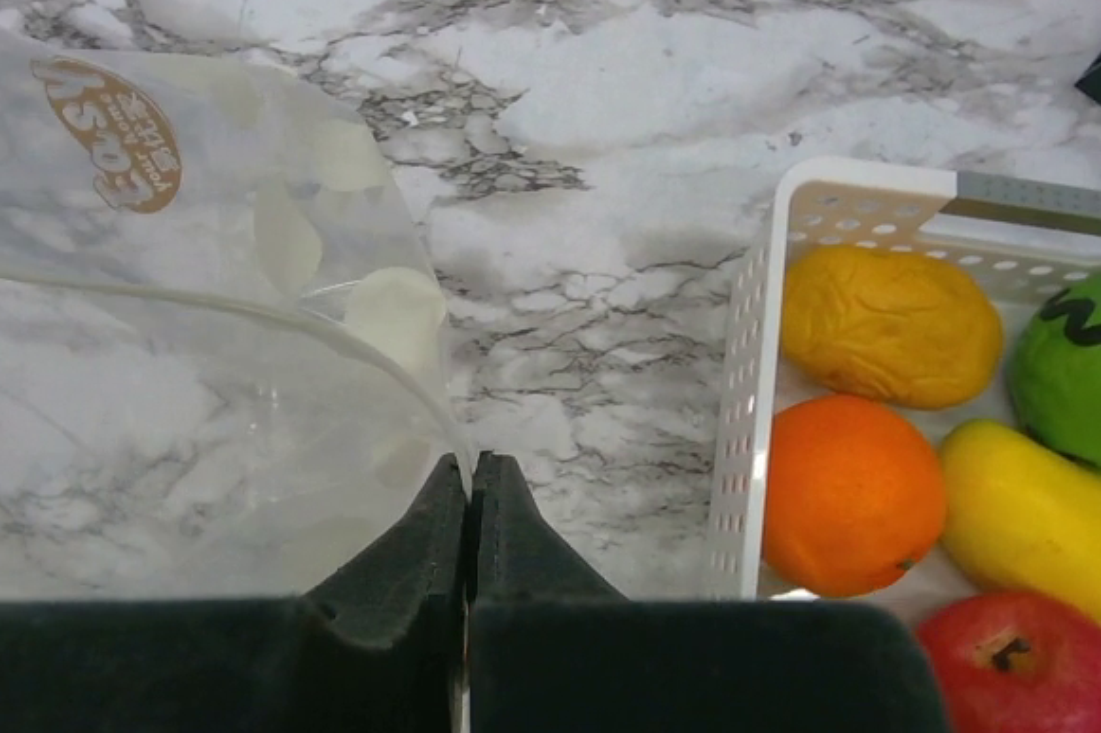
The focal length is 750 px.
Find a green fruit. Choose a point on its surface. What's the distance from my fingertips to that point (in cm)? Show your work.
Where the fingertips would meet: at (486, 476), depth ~ 14.9 cm
Green fruit: at (1064, 362), depth ~ 27.9 cm
Ahead = object depth - fingertip depth = 27.9 - 14.9 = 13.0 cm
Right of the fingertips ~ 21.4 cm
Down from the fingertips ~ -2.5 cm
Straight-line distance = sqrt(ahead**2 + right**2 + down**2) = sqrt(13.0**2 + 21.4**2 + (-2.5)**2) = 25.2 cm
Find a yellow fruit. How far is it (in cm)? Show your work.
Position in the image: (1029, 514)
Edge pixels: (1011, 586), (1058, 456)
Apparent size = sqrt((1058 - 1011)**2 + (586 - 456)**2) = 138 px
Physical size ~ 5.3 cm
Distance = focal length * physical size / apparent size = 750 * 5.3 / 138 = 28.8 cm
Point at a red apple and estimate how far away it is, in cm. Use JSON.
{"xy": [1026, 667], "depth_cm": 25.0}
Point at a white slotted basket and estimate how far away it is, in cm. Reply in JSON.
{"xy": [1029, 239], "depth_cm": 28.7}
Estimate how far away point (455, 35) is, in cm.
36.4
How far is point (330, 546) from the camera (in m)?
0.313
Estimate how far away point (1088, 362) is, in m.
0.271
